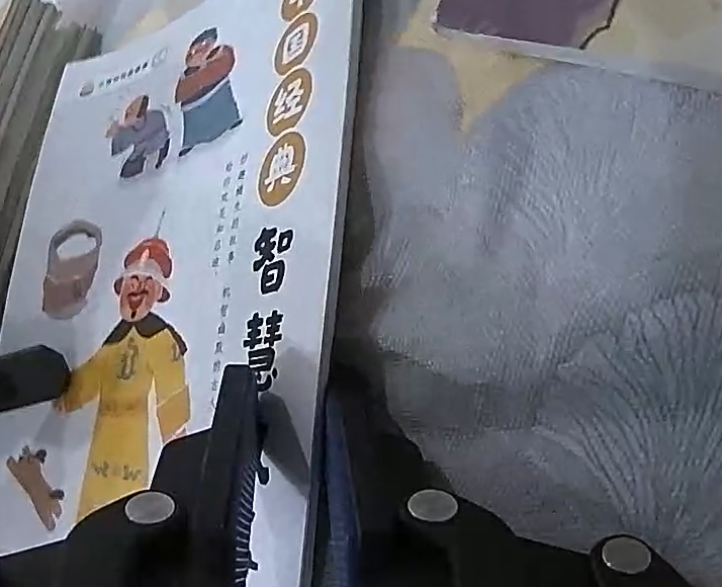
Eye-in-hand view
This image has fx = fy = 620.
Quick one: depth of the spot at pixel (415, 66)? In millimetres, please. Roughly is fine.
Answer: 128 millimetres from the camera.
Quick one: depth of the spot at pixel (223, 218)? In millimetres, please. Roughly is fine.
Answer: 160 millimetres from the camera.
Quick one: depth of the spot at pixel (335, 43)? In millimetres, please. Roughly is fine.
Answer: 146 millimetres from the camera.
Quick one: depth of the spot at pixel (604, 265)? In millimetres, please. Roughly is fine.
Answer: 89 millimetres from the camera.
